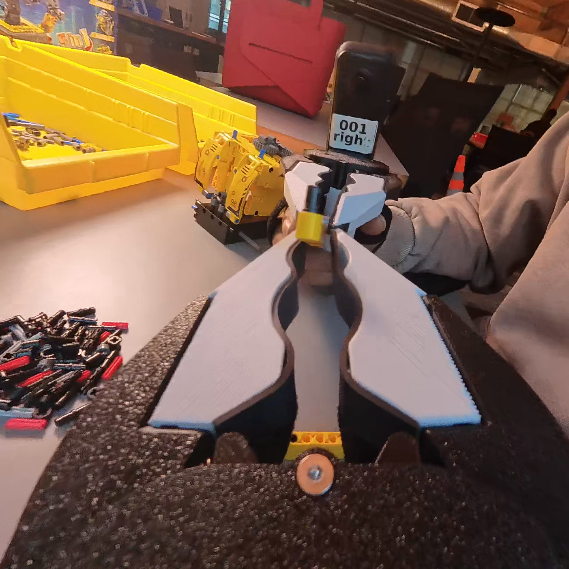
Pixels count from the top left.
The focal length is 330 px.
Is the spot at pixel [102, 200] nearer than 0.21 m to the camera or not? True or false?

False

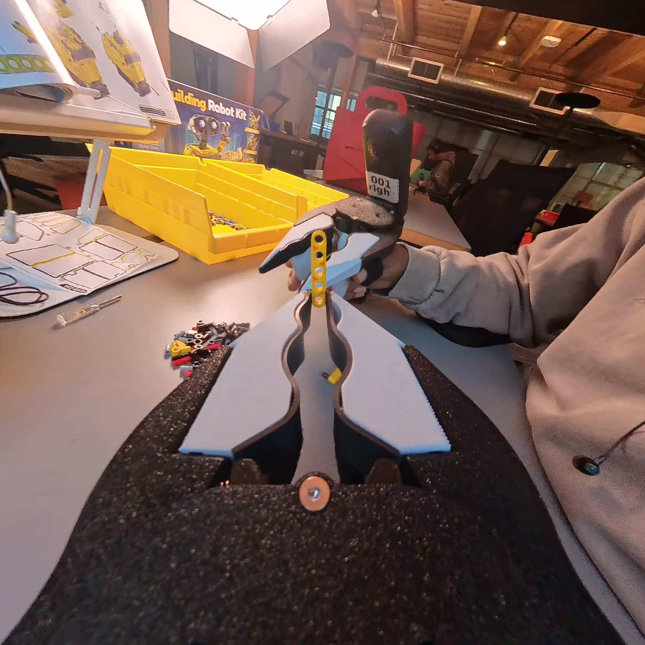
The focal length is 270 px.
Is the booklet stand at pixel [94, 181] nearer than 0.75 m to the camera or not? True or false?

True

